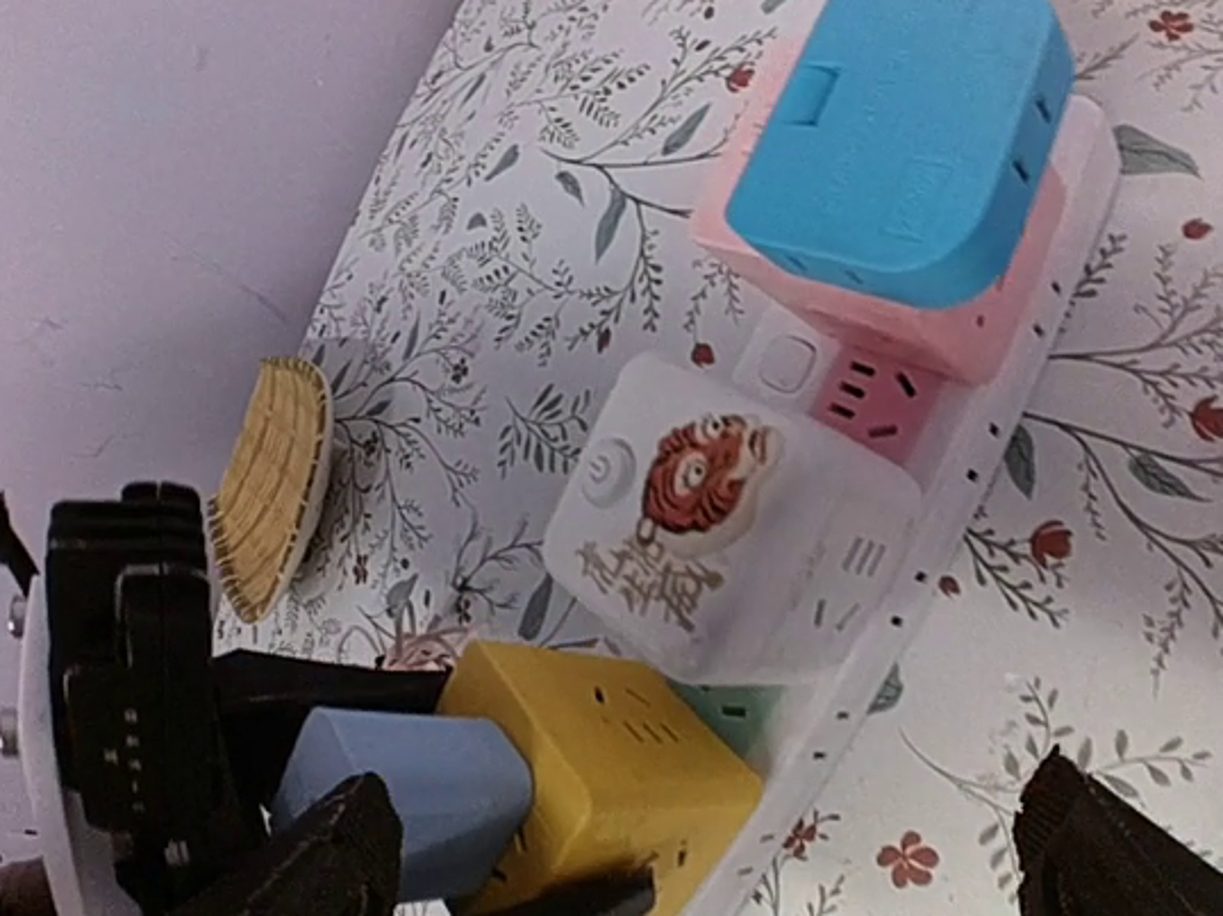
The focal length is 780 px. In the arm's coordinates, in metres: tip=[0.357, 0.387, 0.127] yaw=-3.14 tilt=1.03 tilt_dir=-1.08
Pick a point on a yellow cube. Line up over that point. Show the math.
Yellow cube: at (637, 783)
Spot straight below the gripper: (988, 767)
Offset right in the picture: about -0.049 m
Offset up in the picture: about 0.003 m
Picture right, in the arm's axes = (cos(yaw), sin(yaw)) = (cos(-3.14), sin(-3.14)) = (-1.000, -0.002)
Picture up, in the arm's axes = (-sin(yaw), cos(yaw)) = (0.002, -1.000)
Move = offset right * picture right + offset up * picture up = -0.049 * (-1.000, -0.002) + 0.003 * (0.002, -1.000) = (0.049, -0.003) m
Goal = tip + move = (0.357, 0.387) + (0.049, -0.003) = (0.406, 0.384) m
Length of the move = sqrt(0.049^2 + (-0.003)^2) = 0.049 m
Lined up to begin with (within 0.02 m)? 0.049 >= 0.02, so no
